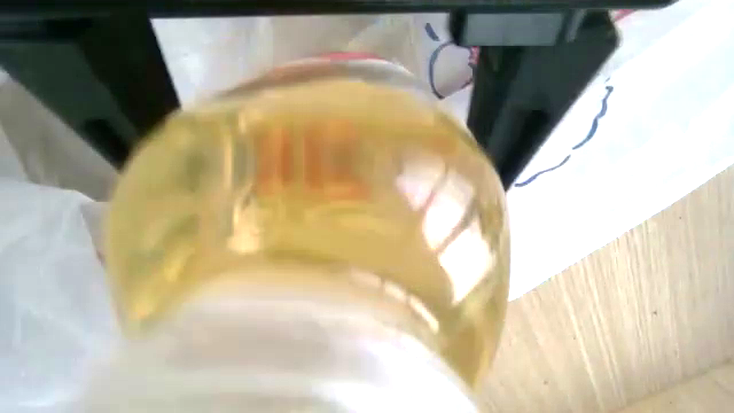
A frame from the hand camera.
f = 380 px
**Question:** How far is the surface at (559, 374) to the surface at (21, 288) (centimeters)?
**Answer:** 38.6 cm

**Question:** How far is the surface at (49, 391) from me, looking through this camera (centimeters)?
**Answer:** 15.0 cm

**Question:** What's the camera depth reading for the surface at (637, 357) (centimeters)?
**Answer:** 34.4 cm

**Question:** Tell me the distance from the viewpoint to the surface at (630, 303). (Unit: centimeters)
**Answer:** 30.3 cm

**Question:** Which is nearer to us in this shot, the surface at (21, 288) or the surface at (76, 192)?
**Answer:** The surface at (21, 288)

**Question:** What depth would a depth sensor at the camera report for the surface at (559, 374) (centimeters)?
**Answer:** 34.1 cm

